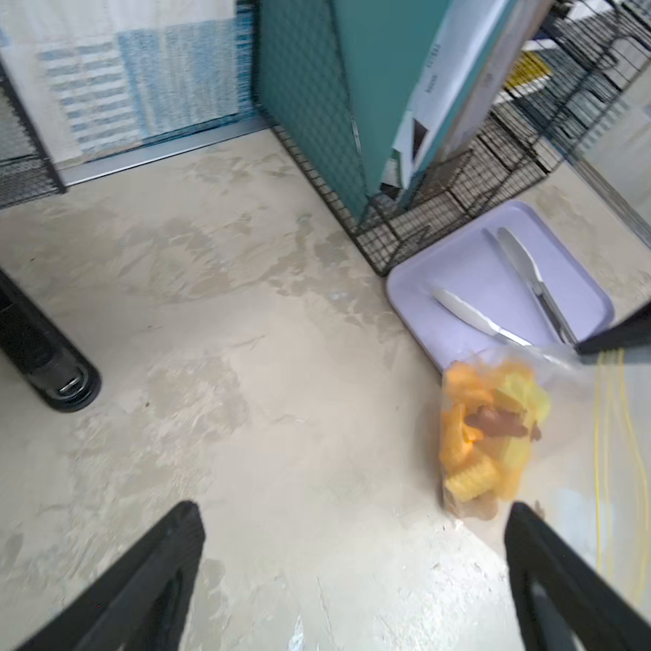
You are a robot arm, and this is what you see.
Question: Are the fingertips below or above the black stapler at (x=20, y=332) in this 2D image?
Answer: Below

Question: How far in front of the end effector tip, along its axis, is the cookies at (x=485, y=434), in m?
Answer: 0.178 meters

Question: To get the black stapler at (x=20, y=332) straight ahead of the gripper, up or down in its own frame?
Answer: Down

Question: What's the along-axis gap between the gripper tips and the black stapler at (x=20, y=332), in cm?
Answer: 18.3 centimeters

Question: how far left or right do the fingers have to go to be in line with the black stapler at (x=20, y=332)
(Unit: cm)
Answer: 26.0 centimeters to the left

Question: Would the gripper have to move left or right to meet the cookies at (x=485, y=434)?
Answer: Right

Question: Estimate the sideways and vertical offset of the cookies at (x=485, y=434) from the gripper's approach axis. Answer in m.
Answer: 0.111 meters to the right / 0.141 meters down

